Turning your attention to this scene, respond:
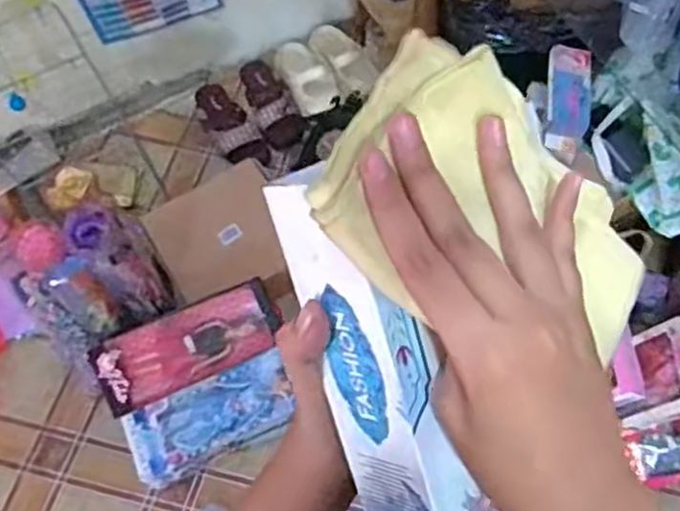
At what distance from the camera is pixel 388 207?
0.264 m

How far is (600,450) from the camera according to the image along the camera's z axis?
0.267 metres

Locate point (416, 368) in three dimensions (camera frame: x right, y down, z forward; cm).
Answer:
(3.3, 4.6, 29.6)

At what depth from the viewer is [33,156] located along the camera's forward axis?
1.607 m

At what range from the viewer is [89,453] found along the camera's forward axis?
1.446m

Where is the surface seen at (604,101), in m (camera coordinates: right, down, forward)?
(0.464, -0.269, 1.216)

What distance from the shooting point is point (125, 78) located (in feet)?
5.405

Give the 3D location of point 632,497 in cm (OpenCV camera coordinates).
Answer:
(11.3, 9.3, 26.9)

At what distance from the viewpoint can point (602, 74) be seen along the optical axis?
120.7 centimetres

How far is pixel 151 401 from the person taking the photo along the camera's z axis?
1.383 meters

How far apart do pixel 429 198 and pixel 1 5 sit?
130.5 centimetres

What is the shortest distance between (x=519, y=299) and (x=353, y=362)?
81mm

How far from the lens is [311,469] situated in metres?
0.363

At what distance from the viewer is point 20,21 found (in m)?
1.381

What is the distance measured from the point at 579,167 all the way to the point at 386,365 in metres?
1.068

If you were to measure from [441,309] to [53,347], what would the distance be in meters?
1.380

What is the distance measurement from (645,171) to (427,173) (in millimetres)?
1068
